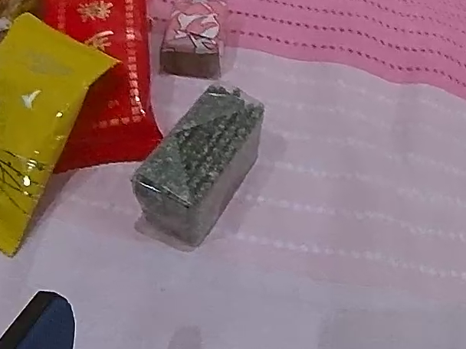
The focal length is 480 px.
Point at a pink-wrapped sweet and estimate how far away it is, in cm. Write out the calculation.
Position in the image: (195, 37)
Edges: (163, 33), (223, 40)
Size in pixels = sqrt((223 - 163)**2 + (40 - 33)**2) = 60 px
Actual size ~ 3.2 cm
Depth = focal length * actual size / size in pixels = 480 * 3.2 / 60 = 25.6 cm
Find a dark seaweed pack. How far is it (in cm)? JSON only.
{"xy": [198, 160], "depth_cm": 17.9}
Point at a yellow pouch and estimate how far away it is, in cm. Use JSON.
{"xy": [14, 122], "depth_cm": 18.1}
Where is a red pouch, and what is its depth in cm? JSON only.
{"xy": [117, 76], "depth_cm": 21.0}
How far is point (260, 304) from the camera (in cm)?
18.2
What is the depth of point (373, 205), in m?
0.218
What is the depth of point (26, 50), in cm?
19.6
